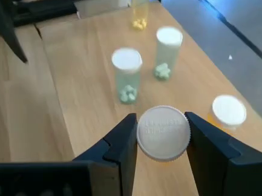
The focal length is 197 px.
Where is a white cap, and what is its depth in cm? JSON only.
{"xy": [163, 131], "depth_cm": 9.2}
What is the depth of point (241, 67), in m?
1.61
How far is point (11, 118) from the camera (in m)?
0.36
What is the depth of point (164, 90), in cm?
23.4
